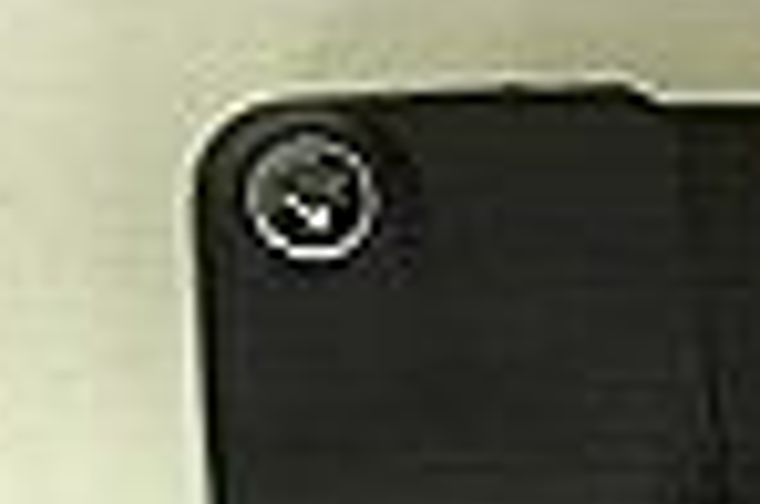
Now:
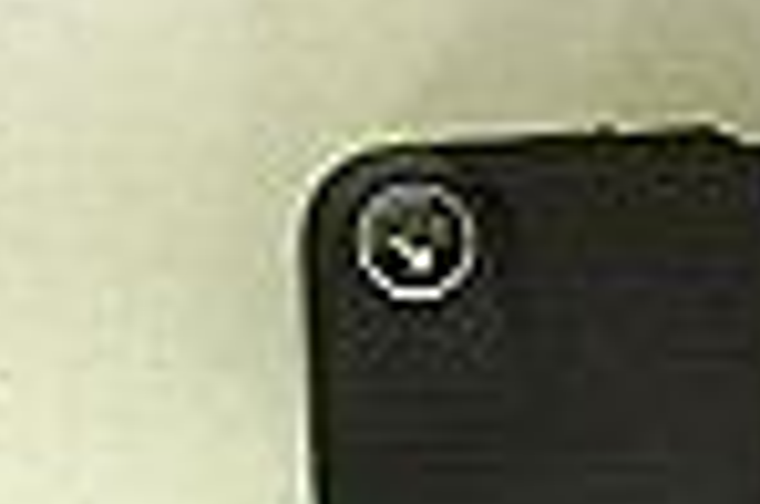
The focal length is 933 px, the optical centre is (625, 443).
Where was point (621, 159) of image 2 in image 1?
[530, 116]
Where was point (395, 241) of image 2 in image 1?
[291, 200]
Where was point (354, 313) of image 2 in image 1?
[248, 272]
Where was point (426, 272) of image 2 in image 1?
[324, 231]
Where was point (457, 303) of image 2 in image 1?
[356, 263]
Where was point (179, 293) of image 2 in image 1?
[88, 251]
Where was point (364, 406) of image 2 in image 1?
[260, 371]
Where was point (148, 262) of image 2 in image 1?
[54, 218]
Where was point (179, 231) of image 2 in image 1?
[87, 186]
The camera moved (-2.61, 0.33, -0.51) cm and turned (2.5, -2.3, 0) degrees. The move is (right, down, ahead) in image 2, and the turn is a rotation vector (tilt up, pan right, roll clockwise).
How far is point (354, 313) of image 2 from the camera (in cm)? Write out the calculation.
Match in image 1: (248, 272)
Lens distortion: small
Corrected for the turn = (248, 272) rotated by (-2.5, 2.3, 0) degrees = (293, 316)
Shift in x = 293 - 354 = -61 px
Pixels from centre = 293 - 625 = -332 px
Depth = (focal length × move right - pixels from centre × move ahead) / shift = (933 × (-2.61) - (-332) × (-0.51)) / (-61) = (-2435.13 - 169.32) / (-61) = -2604.45 / (-61) = 42.7 cm
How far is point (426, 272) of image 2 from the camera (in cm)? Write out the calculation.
Match in image 1: (324, 231)
Lens distortion: small
Corrected for the turn = (324, 231) rotated by (-2.5, 2.3, 0) degrees = (367, 276)
Shift in x = 367 - 426 = -59 px
Pixels from centre = 367 - 625 = -258 px
Depth = (focal length × move right - pixels from centre × move ahead) / shift = (933 × (-2.61) - (-258) × (-0.51)) / (-59) = (-2435.13 - 131.58) / (-59) = -2566.71 / (-59) = 43.5 cm
